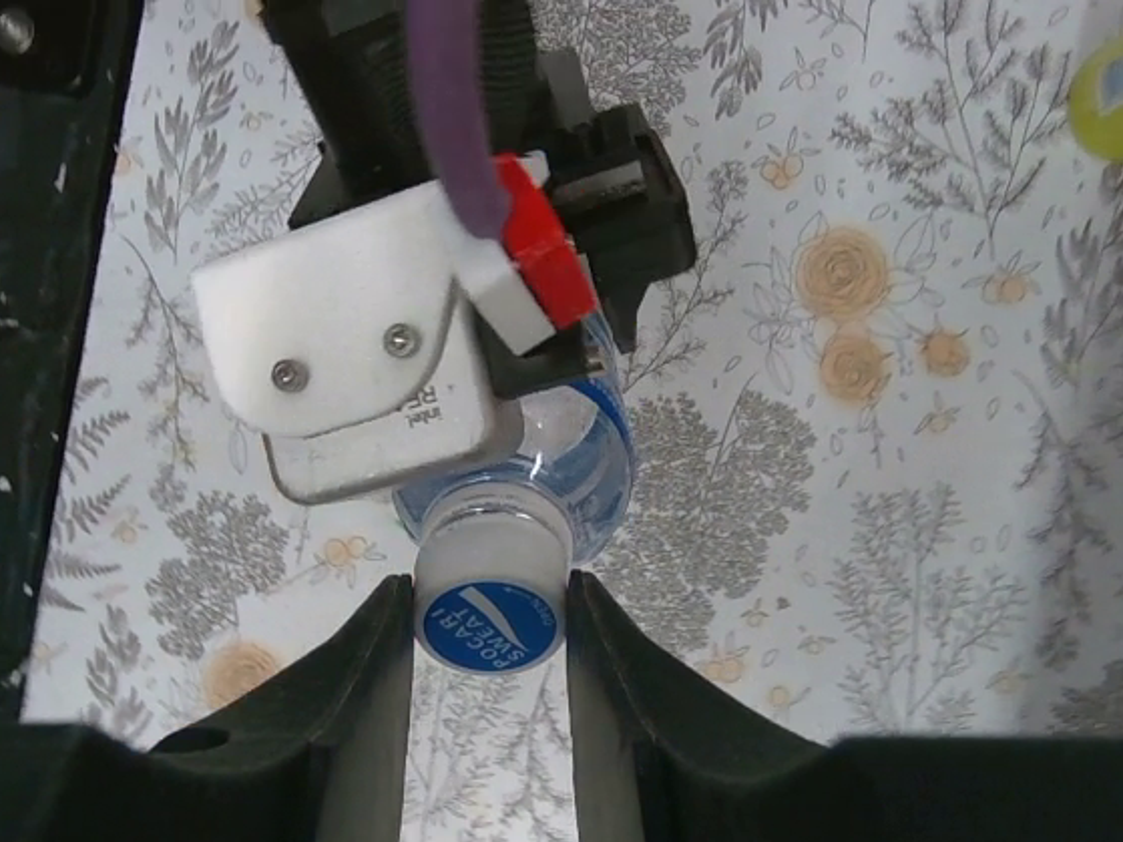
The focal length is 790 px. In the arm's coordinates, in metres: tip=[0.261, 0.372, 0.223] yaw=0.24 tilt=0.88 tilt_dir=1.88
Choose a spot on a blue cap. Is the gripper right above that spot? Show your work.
Blue cap: pixel (487, 623)
Going straight down, the gripper lands at: (538, 534)
Error right in the image ≈ 0.000 m
Error up in the image ≈ -0.004 m
Image right, in the arm's axes = (cos(yaw), sin(yaw)) = (cos(0.24), sin(0.24)) = (0.971, 0.238)
Image up, in the arm's axes = (-sin(yaw), cos(yaw)) = (-0.238, 0.971)
Move = error right * image right + error up * image up = 0.000 * (0.971, 0.238) + (-0.004) * (-0.238, 0.971) = (0.001, -0.004) m
Target = tip + move = (0.261, 0.372) + (0.001, -0.004) = (0.262, 0.368) m
Length of the move = sqrt(0.001^2 + (-0.004)^2) = 0.004 m
Lined up (within 0.02 m)? 0.004 < 0.02, so yes
